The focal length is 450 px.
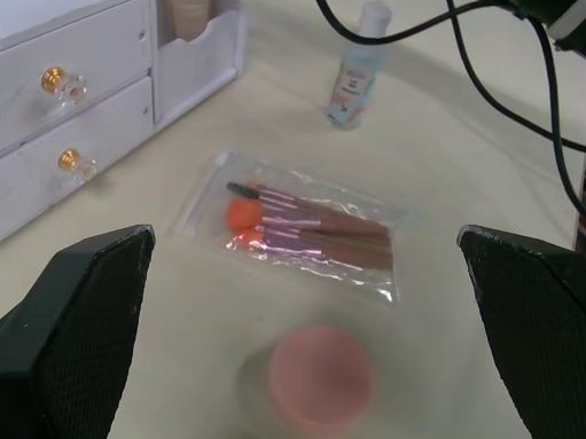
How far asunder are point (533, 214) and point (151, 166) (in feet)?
0.987

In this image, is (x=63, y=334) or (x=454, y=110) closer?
(x=63, y=334)

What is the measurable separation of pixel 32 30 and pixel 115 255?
7.67 inches

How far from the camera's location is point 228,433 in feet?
0.718

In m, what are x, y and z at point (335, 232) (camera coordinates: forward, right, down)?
(0.310, 0.028, 0.008)

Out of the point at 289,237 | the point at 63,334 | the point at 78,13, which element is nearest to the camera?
the point at 63,334

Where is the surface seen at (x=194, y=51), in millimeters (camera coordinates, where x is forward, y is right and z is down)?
(335, -75, -129)

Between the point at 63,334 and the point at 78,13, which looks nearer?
the point at 63,334

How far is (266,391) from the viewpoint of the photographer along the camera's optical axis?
0.235 meters

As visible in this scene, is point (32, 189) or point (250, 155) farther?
point (250, 155)

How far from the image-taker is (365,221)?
32.6 centimetres

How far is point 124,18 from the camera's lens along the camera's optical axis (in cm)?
25.4

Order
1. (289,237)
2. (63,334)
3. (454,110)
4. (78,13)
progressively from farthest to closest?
(454,110) → (289,237) → (78,13) → (63,334)

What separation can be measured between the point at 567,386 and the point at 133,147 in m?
0.303

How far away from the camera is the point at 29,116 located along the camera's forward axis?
0.751 feet

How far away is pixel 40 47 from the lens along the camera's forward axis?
218mm

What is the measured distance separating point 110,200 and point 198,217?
0.202 feet

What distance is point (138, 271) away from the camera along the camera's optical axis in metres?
0.089

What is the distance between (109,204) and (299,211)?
13.1 cm

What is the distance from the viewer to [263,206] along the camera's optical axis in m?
0.312

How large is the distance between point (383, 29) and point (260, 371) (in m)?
0.250

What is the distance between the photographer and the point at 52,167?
0.259m

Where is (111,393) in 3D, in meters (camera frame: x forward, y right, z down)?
(0.075, -0.031, 0.029)
